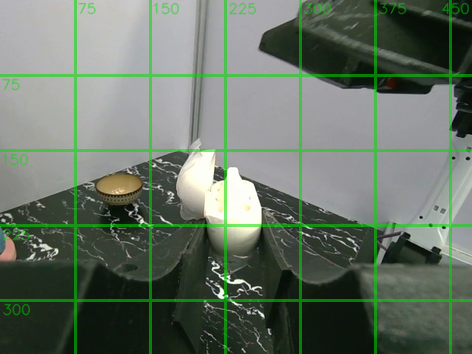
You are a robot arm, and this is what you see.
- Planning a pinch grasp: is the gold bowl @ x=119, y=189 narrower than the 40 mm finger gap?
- No.
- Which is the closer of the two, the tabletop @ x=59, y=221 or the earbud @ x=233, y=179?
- The earbud is in front.
